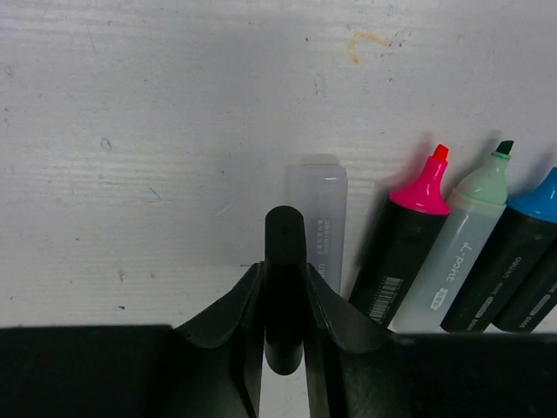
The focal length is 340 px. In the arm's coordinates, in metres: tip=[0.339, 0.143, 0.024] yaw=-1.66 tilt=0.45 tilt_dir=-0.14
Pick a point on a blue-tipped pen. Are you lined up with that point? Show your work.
Blue-tipped pen: at (513, 252)
Where the gripper would land: (282, 255)
Offset right in the picture: about 0.104 m
Offset up in the picture: about -0.001 m
Picture right, in the arm's axes = (cos(yaw), sin(yaw)) = (cos(-1.66), sin(-1.66)) = (-0.089, -0.996)
Picture up, in the arm's axes = (-sin(yaw), cos(yaw)) = (0.996, -0.089)
Move = offset right * picture right + offset up * picture up = 0.104 * (-0.089, -0.996) + (-0.001) * (0.996, -0.089) = (-0.010, -0.103) m
New position = tip + move = (0.339, 0.143) + (-0.010, -0.103) = (0.329, 0.040) m
Length of the move = sqrt((-0.010)^2 + (-0.103)^2) = 0.103 m
Lined up (within 0.02 m)? 0.103 >= 0.02, so no
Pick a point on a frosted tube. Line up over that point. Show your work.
Frosted tube: at (317, 209)
Where the gripper would land: (282, 255)
Offset right in the picture: about 0.016 m
Offset up in the picture: about 0.016 m
Picture right, in the arm's axes = (cos(yaw), sin(yaw)) = (cos(-1.66), sin(-1.66)) = (-0.089, -0.996)
Picture up, in the arm's axes = (-sin(yaw), cos(yaw)) = (0.996, -0.089)
Move = offset right * picture right + offset up * picture up = 0.016 * (-0.089, -0.996) + 0.016 * (0.996, -0.089) = (0.015, -0.017) m
New position = tip + move = (0.339, 0.143) + (0.015, -0.017) = (0.354, 0.126) m
Length of the move = sqrt(0.015^2 + (-0.017)^2) = 0.023 m
Lined up before the move (within 0.02 m)? 0.023 >= 0.02, so no
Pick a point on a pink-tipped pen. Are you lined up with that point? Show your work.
Pink-tipped pen: at (405, 239)
Where the gripper would land: (282, 255)
Offset right in the picture: about 0.053 m
Offset up in the picture: about 0.008 m
Picture right, in the arm's axes = (cos(yaw), sin(yaw)) = (cos(-1.66), sin(-1.66)) = (-0.089, -0.996)
Picture up, in the arm's axes = (-sin(yaw), cos(yaw)) = (0.996, -0.089)
Move = offset right * picture right + offset up * picture up = 0.053 * (-0.089, -0.996) + 0.008 * (0.996, -0.089) = (0.003, -0.053) m
New position = tip + move = (0.339, 0.143) + (0.003, -0.053) = (0.342, 0.090) m
Length of the move = sqrt(0.003^2 + (-0.053)^2) = 0.053 m
Lined up (within 0.02 m)? 0.053 >= 0.02, so no
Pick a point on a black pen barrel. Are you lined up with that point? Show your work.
Black pen barrel: at (285, 261)
Where the gripper would land: (282, 255)
Offset right in the picture: about 0.001 m
Offset up in the picture: about 0.015 m
Picture right, in the arm's axes = (cos(yaw), sin(yaw)) = (cos(-1.66), sin(-1.66)) = (-0.089, -0.996)
Picture up, in the arm's axes = (-sin(yaw), cos(yaw)) = (0.996, -0.089)
Move = offset right * picture right + offset up * picture up = 0.001 * (-0.089, -0.996) + 0.015 * (0.996, -0.089) = (0.015, -0.002) m
New position = tip + move = (0.339, 0.143) + (0.015, -0.002) = (0.354, 0.141) m
Length of the move = sqrt(0.015^2 + (-0.002)^2) = 0.015 m
Lined up (within 0.02 m)? 0.015 < 0.02, so yes
